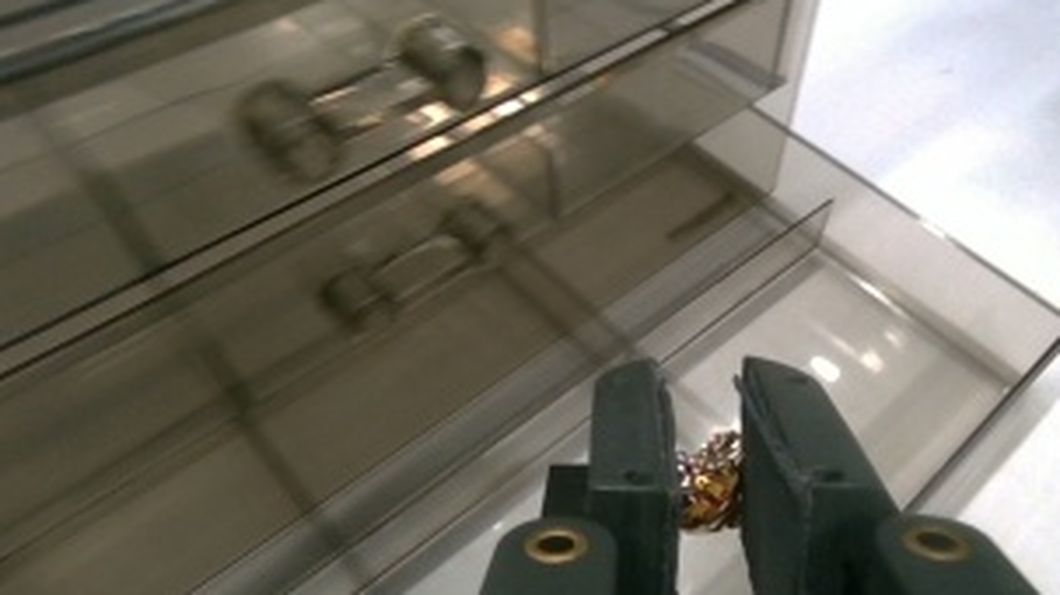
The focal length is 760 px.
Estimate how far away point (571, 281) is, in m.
0.202
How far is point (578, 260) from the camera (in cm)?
20.7
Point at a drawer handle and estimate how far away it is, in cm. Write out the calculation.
Position in the image: (299, 127)
Edges: (260, 146), (470, 43)
Apparent size = √((470 - 260)² + (146 - 43)²) = 234 px
Physical size ≈ 3.3 cm
Distance = focal length · physical size / apparent size = 760 · 3.3 / 234 = 10.7 cm
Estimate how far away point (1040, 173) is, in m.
0.238
